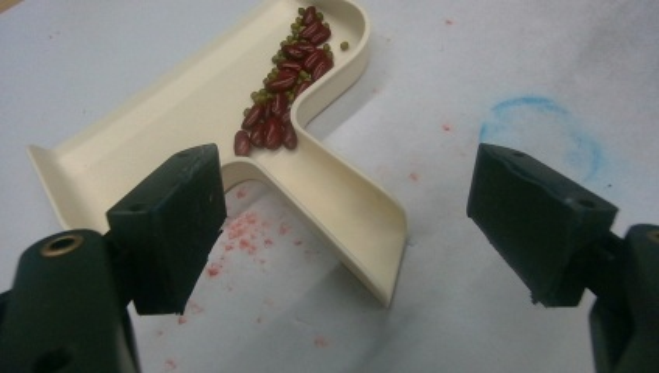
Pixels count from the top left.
- The spot at (641, 181) and the spot at (420, 45): which of them is farther from the lens? Answer in a sentence.
- Checking the spot at (641, 181) against the spot at (420, 45), the farther from the camera turns out to be the spot at (420, 45).
- which is deeper the spot at (367, 83) or the spot at (212, 148)
Answer in a sentence.
- Of the two, the spot at (367, 83) and the spot at (212, 148), the farther is the spot at (367, 83).
- How far is the dustpan at (193, 117) located from the spot at (212, 148) in cm? Answer in a sentence.
- The real-world distance between the dustpan at (193, 117) and the spot at (212, 148) is approximately 9.8 cm.
